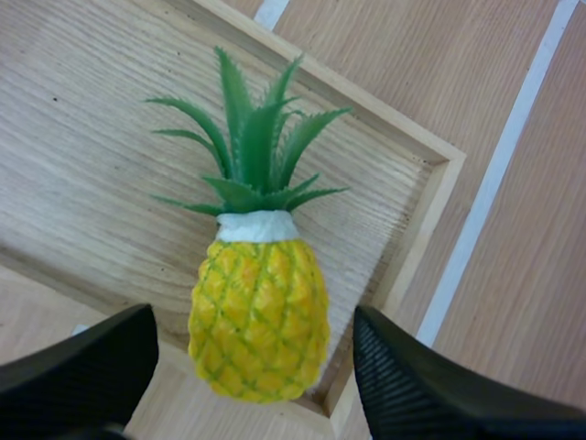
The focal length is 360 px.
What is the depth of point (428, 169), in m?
0.198
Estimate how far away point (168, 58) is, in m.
0.175
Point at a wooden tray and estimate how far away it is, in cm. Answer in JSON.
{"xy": [430, 229], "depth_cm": 18.1}
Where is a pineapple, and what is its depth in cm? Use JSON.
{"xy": [260, 293], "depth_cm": 12.3}
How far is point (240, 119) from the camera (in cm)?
13.3
